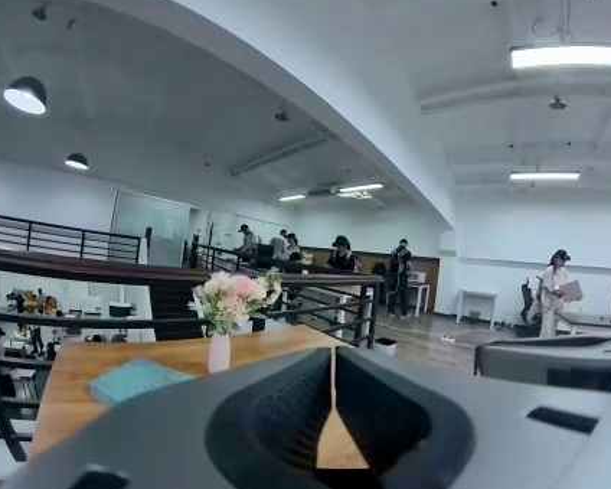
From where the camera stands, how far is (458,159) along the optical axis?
3.420 meters

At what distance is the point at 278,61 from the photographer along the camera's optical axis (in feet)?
3.307

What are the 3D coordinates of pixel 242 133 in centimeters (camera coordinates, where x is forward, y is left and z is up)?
(393.5, 125.0, 215.0)

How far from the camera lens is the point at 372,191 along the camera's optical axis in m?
5.175

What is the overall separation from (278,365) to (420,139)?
10.658 ft

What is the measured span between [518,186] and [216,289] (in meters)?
5.684

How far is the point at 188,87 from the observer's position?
2.650 metres

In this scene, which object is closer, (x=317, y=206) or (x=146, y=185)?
(x=146, y=185)

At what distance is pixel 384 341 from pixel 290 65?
2588 mm

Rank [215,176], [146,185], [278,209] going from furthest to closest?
[278,209], [215,176], [146,185]

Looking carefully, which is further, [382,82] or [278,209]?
[278,209]

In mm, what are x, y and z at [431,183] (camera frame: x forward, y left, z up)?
(2902, -1896, 930)

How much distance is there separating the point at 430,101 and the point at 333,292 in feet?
9.322

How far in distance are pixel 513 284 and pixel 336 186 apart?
4634 millimetres

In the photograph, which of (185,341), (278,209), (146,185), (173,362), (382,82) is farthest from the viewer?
(278,209)

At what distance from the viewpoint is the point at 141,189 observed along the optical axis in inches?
169.57

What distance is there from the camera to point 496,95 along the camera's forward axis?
1.768 metres

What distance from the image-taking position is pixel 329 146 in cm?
397.6

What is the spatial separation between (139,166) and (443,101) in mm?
5876

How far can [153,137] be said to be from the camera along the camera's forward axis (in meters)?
4.140

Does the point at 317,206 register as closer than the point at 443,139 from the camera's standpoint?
No

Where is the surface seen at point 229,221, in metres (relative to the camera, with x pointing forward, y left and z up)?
(5.734, 2.036, 0.615)

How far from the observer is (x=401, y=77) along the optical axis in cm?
209.3
